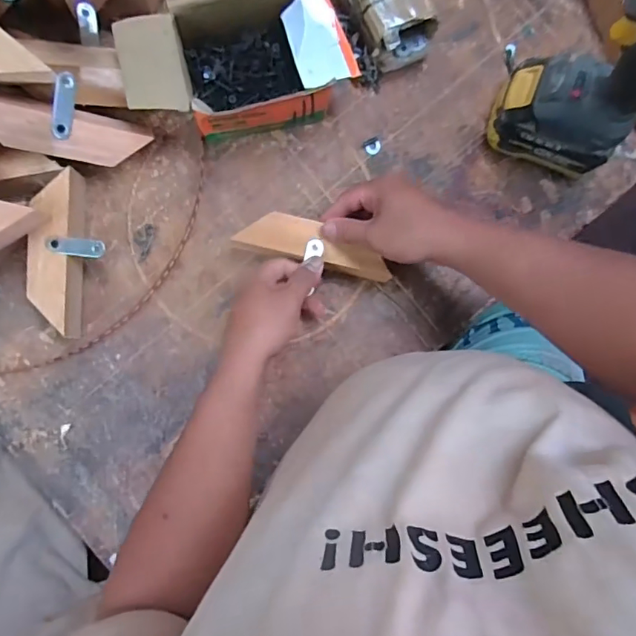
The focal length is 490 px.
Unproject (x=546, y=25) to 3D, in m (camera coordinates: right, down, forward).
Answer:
(0.239, -0.306, 0.544)

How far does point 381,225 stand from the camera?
0.43 metres

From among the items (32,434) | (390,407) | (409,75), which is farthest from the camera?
(409,75)

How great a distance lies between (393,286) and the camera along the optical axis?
1.709 ft

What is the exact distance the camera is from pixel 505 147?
521 mm

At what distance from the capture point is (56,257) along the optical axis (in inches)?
18.01

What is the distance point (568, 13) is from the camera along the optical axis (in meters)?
0.55

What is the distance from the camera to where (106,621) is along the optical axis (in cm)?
31.7

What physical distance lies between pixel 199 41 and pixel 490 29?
0.30 metres

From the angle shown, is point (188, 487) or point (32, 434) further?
point (32, 434)

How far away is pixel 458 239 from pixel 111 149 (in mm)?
328

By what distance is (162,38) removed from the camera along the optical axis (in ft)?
1.44

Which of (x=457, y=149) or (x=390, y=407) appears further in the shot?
(x=457, y=149)

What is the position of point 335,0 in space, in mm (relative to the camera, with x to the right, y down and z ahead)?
(17, -333, 536)

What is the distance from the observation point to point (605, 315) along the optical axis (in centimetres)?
34.0

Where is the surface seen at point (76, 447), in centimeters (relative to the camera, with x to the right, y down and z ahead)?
(-24.7, 13.2, 48.2)

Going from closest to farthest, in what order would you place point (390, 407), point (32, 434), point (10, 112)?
point (390, 407) → point (10, 112) → point (32, 434)

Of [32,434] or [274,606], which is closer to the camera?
[274,606]

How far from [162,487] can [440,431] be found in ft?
0.75

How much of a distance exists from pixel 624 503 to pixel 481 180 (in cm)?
41.0

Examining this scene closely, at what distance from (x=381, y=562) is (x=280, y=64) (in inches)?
18.22

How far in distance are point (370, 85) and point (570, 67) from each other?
0.605ft

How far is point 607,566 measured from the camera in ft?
0.55
